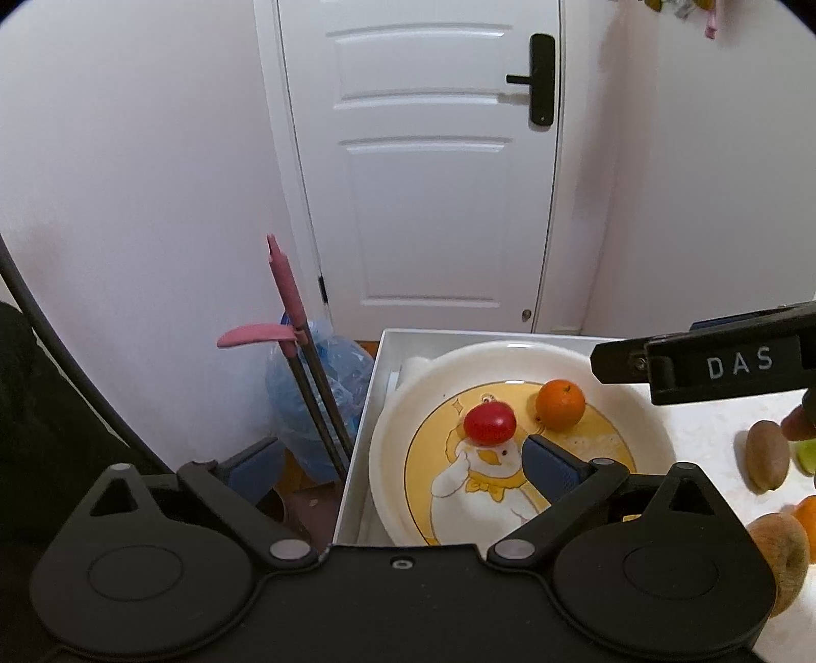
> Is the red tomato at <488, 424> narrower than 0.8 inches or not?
nope
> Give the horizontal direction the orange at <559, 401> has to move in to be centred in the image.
left
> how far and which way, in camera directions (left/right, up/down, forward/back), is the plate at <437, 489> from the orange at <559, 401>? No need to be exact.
left by 3 inches / down by 2 inches / back by 1 inch
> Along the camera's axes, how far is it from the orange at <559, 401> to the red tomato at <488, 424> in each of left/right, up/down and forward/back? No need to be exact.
left by 2 inches / down by 1 inch / back by 0 inches
